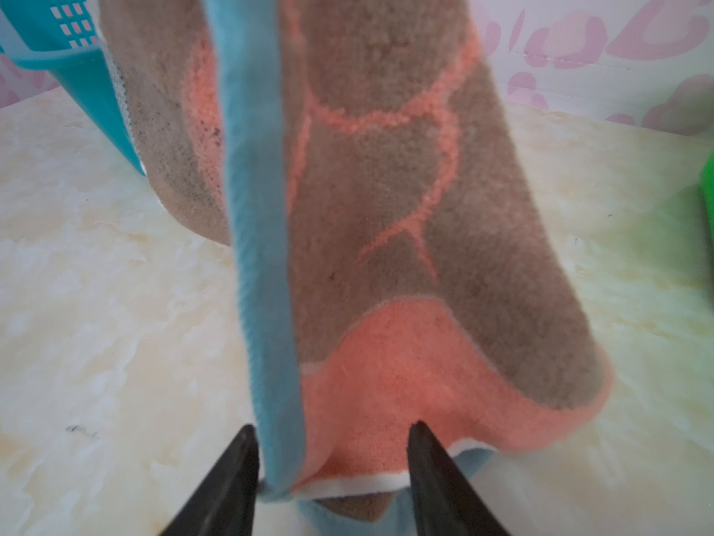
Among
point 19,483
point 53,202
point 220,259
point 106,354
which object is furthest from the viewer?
point 53,202

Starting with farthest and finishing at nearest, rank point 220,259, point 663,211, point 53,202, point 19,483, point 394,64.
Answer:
point 663,211 → point 53,202 → point 220,259 → point 19,483 → point 394,64

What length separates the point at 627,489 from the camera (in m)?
0.141

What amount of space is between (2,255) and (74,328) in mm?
105

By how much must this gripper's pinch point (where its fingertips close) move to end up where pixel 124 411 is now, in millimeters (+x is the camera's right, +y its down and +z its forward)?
(-110, 19, 50)

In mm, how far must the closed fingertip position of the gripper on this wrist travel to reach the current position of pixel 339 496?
47

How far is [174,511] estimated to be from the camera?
0.122m

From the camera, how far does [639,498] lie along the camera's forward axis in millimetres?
140

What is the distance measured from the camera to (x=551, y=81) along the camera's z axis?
38.4 cm

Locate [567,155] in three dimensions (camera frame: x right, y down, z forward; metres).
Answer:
(0.202, -0.102, 0.310)

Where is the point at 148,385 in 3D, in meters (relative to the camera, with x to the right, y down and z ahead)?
(-0.113, 0.059, 0.153)

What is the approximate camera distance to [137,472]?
0.129 m

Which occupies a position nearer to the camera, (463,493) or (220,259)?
(463,493)

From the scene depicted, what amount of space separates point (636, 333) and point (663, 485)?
0.077 metres

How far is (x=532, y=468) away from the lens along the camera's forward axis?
0.143m

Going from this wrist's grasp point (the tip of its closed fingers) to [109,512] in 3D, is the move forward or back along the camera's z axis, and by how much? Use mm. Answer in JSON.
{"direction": "forward", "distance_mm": 26}

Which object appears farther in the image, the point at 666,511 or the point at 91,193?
the point at 91,193

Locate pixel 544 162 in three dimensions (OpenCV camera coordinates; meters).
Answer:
(0.176, -0.094, 0.301)

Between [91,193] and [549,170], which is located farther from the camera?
[549,170]

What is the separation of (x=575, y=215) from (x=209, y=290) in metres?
0.282

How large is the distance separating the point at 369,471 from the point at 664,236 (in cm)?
27.3

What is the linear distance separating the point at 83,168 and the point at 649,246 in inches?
19.09

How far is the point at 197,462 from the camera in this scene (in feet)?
0.438

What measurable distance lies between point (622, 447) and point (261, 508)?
0.167m

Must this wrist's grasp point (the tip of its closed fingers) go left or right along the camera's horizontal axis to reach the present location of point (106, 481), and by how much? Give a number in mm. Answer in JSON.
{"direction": "left", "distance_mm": 104}

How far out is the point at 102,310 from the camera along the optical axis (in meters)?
0.178

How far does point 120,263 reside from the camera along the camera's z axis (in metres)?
0.202
